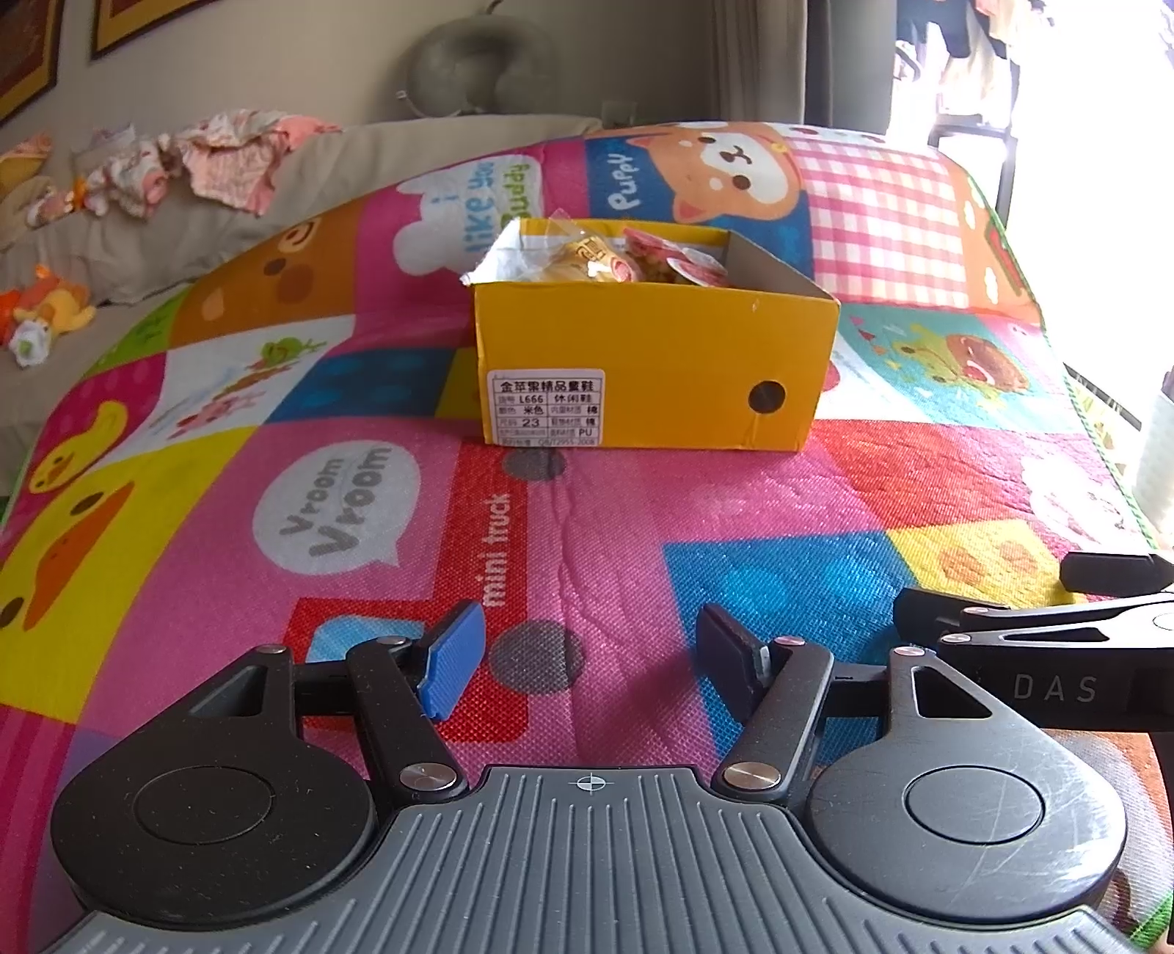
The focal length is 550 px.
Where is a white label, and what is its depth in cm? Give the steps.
Position in the image: (547, 408)
Endpoints: (488, 408), (604, 408)
Span in pixels = 604 − 488 = 116 px
True span ≈ 5.1 cm
Distance from the camera = focal length × true span / span in pixels = 550 × 5.1 / 116 = 24.2 cm
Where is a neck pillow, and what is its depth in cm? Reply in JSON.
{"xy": [478, 58], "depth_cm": 90.8}
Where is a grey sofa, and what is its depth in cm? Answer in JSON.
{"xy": [366, 161], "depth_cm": 87.8}
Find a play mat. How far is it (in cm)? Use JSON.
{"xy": [587, 529], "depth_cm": 20.6}
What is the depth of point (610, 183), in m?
0.414
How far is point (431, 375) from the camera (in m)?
0.307
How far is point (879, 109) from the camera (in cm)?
79.7
